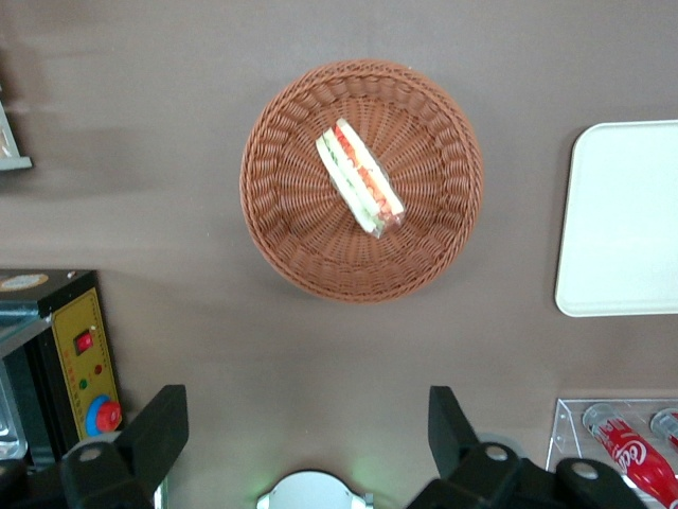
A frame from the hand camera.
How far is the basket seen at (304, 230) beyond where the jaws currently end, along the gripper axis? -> Roughly 40.5 cm.
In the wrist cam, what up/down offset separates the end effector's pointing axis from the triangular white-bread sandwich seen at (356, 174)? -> Up by 9.7 cm.
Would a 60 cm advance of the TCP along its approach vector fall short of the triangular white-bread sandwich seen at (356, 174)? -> No.
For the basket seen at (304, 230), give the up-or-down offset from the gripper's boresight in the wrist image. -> Up by 2.6 cm.
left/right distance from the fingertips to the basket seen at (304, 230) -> Left by 3.6 cm.
